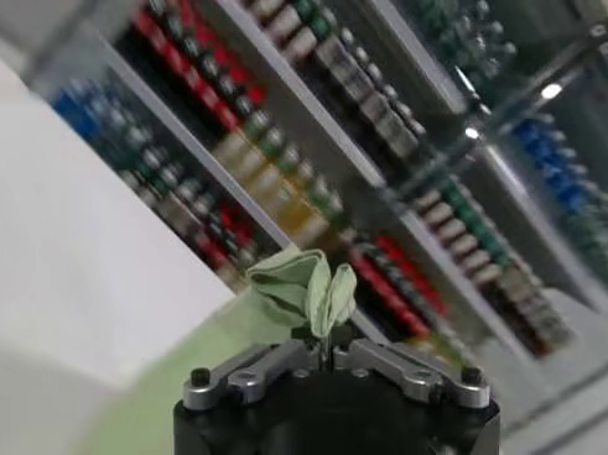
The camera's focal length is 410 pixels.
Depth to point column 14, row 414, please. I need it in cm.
27.1 cm.
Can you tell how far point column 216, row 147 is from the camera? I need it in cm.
129.5 cm.
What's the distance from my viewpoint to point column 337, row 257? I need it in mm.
1277 mm.
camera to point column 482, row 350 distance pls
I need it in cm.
185.9 cm.
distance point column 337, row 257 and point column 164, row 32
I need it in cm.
83.8 cm.
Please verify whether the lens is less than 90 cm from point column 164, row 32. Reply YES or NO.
NO.
